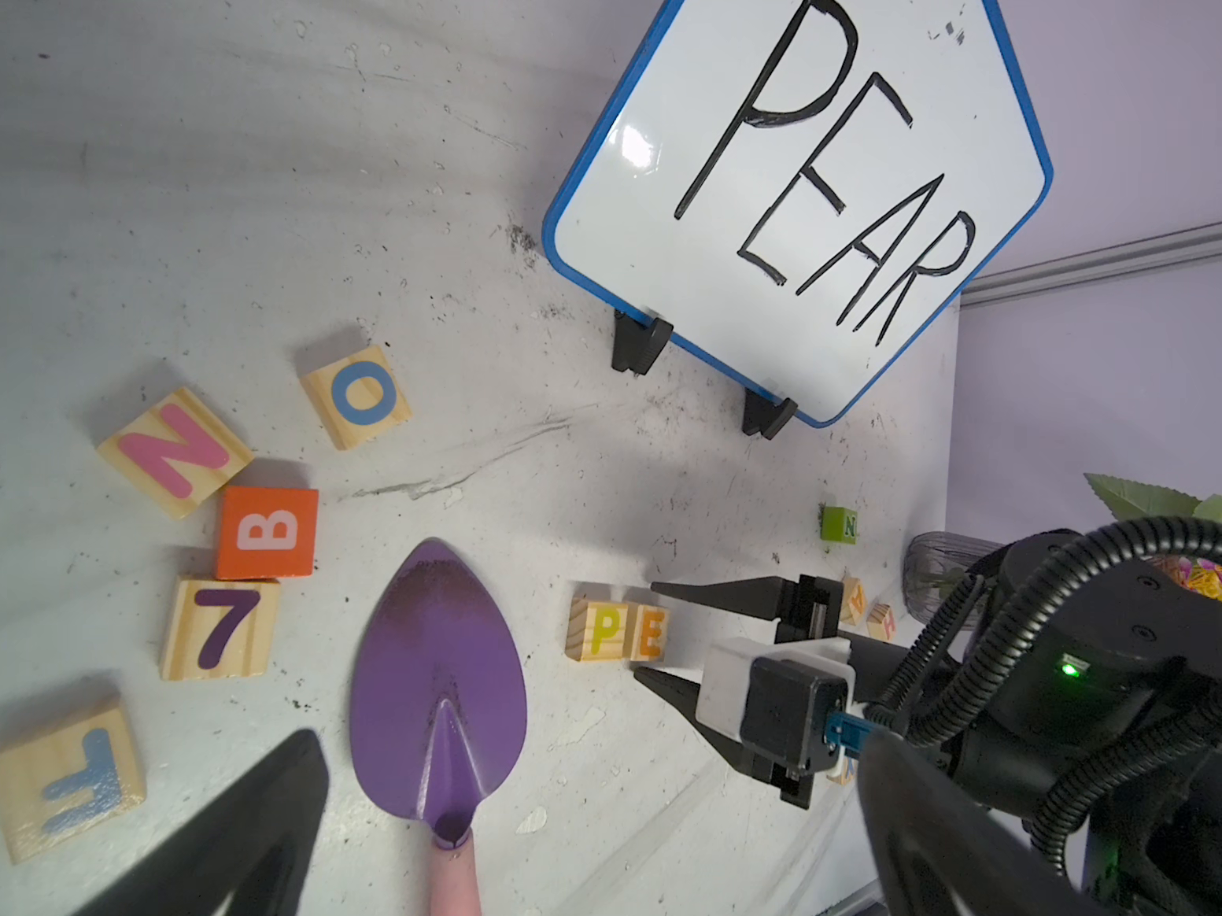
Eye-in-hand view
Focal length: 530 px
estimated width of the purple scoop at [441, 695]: 8 centimeters
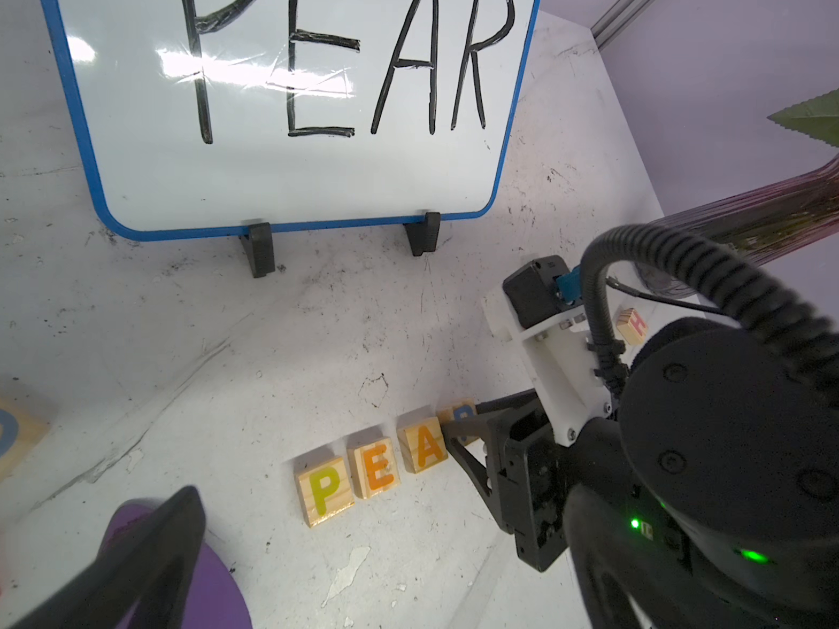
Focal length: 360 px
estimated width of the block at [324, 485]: 3 centimeters
